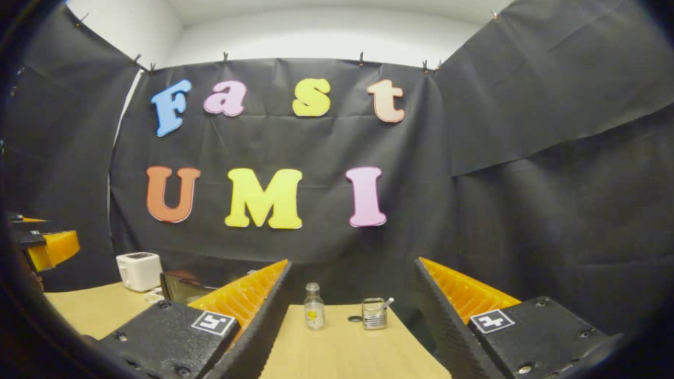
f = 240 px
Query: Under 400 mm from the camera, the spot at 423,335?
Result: no
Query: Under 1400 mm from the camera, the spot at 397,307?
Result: yes
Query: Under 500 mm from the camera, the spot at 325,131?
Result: no
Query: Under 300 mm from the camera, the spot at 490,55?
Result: no
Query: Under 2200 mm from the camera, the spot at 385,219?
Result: yes
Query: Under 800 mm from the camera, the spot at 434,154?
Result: no
